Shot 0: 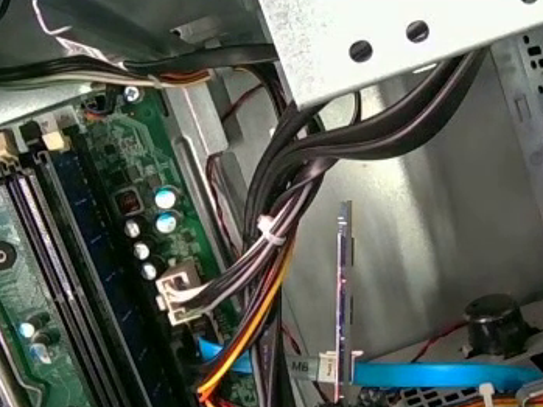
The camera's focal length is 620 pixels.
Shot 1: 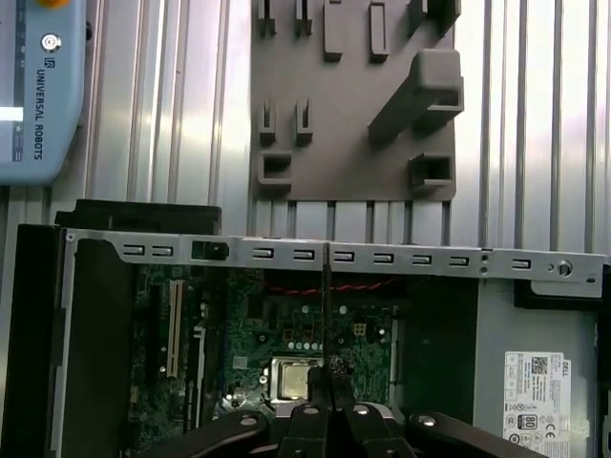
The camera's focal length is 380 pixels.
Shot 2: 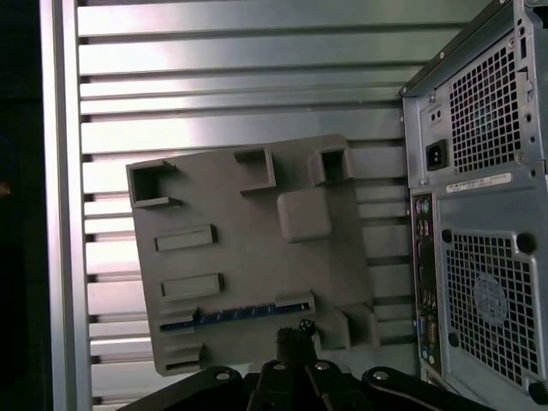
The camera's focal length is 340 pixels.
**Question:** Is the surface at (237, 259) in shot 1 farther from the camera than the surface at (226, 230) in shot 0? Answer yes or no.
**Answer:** No.

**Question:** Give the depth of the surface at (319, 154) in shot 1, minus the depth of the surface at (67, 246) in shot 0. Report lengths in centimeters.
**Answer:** 13

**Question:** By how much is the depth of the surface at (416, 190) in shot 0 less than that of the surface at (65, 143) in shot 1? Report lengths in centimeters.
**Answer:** 6

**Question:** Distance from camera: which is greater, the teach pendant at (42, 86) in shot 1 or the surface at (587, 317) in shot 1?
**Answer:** teach pendant at (42, 86) in shot 1

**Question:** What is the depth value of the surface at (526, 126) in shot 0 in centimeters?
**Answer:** 26

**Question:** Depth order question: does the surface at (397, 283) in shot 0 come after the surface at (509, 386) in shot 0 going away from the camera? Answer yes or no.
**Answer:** Yes.

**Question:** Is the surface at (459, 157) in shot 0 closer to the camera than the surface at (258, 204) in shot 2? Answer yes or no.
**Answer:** Yes.

